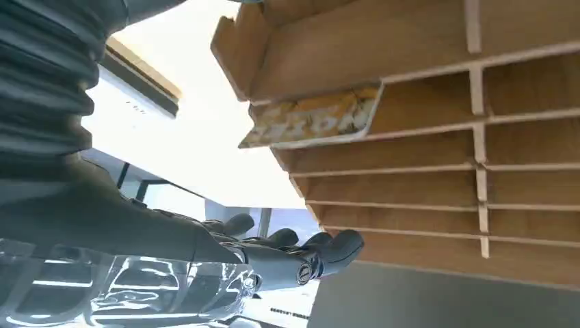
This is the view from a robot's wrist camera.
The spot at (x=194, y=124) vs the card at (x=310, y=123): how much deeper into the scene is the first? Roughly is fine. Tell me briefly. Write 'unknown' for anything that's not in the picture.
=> About 257 millimetres further away.
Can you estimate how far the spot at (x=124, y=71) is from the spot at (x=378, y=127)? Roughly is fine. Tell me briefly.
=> Straight line: 238 millimetres.
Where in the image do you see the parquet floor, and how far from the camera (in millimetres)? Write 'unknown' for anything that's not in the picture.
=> unknown
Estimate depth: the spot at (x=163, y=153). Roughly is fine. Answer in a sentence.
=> It's roughly 481 millimetres from the lens.
